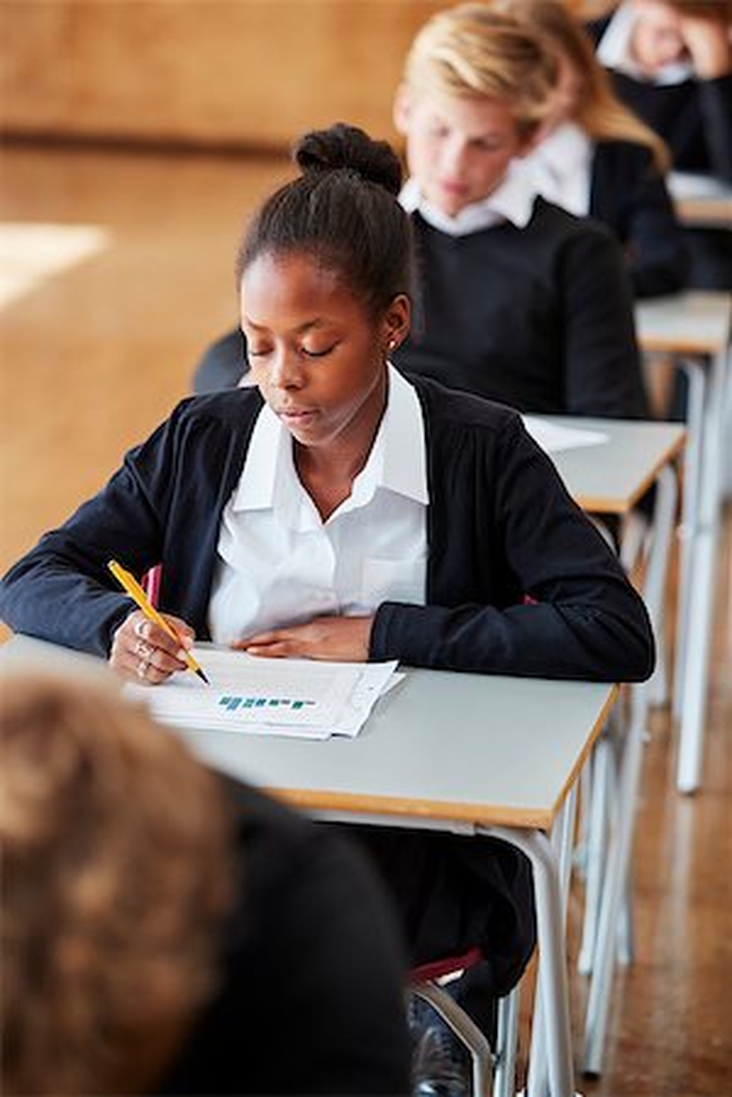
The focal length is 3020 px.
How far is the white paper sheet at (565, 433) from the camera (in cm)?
400.1
